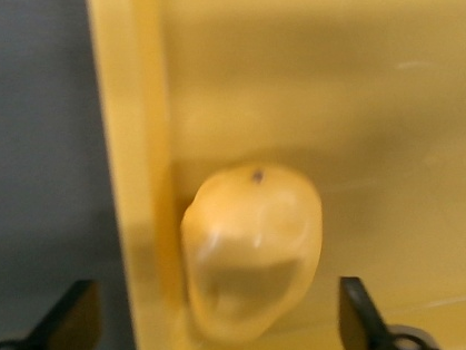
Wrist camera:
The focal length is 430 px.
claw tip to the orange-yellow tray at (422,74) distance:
149mm.
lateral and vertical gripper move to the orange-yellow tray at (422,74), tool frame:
99mm to the right / 93mm up.
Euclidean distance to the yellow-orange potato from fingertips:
38mm.
